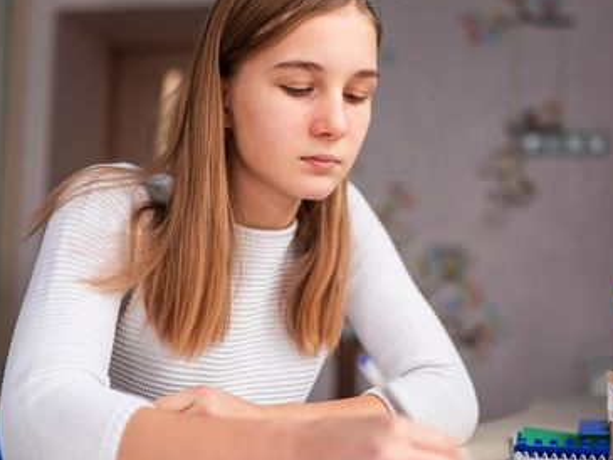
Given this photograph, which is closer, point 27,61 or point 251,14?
point 251,14

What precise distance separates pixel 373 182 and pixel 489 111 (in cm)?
46

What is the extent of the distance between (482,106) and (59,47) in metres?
1.61

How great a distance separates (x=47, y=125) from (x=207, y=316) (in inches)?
110

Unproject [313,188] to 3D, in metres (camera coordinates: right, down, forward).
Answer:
(0.01, -0.04, 0.91)

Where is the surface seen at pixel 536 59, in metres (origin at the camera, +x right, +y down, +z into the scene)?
(0.78, -0.58, 3.17)

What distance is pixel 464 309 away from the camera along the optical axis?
3.16 metres

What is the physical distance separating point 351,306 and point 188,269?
0.24 m

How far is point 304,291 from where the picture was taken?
1038 millimetres

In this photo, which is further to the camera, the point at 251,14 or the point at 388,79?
the point at 388,79

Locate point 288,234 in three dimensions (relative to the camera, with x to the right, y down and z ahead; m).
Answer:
(-0.02, 0.00, 1.05)

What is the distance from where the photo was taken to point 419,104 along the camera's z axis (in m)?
3.25

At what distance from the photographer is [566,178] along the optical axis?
3.12 meters

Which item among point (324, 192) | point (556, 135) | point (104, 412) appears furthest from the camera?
point (556, 135)

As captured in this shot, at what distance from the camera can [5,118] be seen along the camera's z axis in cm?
359

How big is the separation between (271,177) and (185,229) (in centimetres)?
10

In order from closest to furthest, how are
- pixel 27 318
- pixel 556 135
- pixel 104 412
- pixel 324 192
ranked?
pixel 104 412 < pixel 27 318 < pixel 324 192 < pixel 556 135

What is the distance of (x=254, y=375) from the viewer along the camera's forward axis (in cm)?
100

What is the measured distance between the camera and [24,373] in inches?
28.4

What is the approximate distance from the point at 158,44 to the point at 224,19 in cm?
303

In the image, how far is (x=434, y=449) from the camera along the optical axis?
22.4 inches

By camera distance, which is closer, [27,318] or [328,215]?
[27,318]

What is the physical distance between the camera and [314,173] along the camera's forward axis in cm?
90
